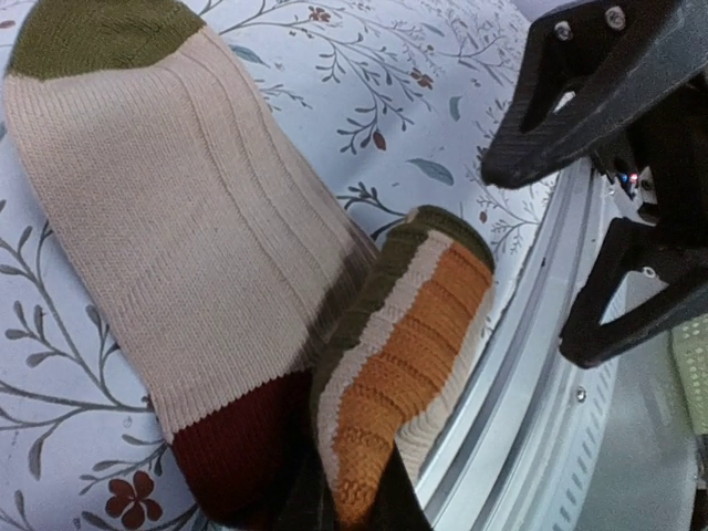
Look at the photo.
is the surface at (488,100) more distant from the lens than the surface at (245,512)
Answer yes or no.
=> Yes.
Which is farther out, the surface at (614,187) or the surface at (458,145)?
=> surface at (614,187)
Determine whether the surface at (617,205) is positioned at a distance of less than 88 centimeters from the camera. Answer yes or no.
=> Yes.
